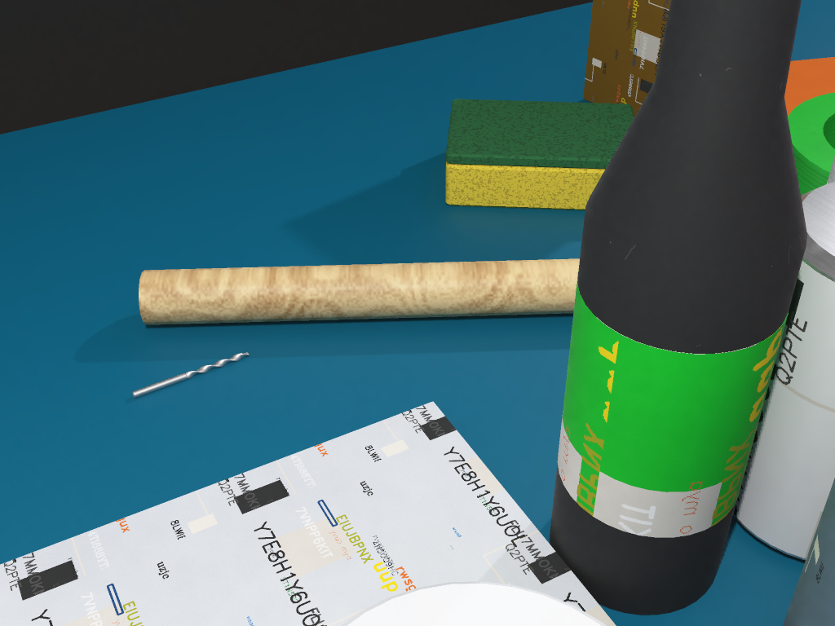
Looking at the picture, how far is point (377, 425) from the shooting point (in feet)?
1.31

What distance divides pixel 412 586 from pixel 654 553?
8.0 centimetres

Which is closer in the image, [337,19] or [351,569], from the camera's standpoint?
[351,569]

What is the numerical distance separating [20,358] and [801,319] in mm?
326

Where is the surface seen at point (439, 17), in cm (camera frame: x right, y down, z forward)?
(1.8, -23.8, 82.2)

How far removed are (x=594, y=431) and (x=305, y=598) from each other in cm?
11.2

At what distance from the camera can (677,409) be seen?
285 millimetres

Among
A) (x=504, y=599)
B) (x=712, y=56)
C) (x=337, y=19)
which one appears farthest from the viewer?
(x=337, y=19)

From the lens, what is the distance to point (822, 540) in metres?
0.28

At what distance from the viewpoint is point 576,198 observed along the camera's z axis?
21.18 inches

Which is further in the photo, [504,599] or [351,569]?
[351,569]

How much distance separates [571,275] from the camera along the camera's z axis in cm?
45.7

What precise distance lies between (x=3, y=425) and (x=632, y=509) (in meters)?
0.26

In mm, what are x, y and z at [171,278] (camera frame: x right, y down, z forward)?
(-110, -15, 455)

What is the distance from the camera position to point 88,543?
356 mm

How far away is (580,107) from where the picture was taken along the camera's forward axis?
0.57 meters

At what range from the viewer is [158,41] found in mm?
721

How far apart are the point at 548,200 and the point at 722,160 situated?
293 millimetres

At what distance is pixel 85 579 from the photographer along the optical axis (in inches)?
13.52

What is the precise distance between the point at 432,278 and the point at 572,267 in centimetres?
6.3

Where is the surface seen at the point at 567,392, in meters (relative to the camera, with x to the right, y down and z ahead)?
(0.047, 0.025, 0.319)

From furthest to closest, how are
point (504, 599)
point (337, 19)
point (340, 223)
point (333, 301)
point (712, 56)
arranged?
point (337, 19)
point (340, 223)
point (333, 301)
point (712, 56)
point (504, 599)

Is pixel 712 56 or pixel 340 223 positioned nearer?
pixel 712 56
